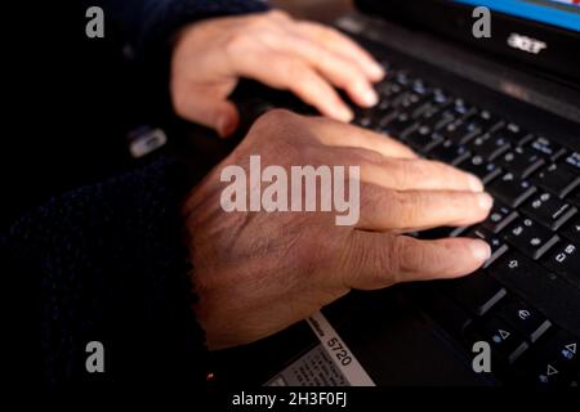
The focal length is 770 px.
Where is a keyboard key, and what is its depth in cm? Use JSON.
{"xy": [500, 339], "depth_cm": 23.2}
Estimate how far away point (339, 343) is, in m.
0.250
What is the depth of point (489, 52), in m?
0.319
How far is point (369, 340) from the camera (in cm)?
24.9
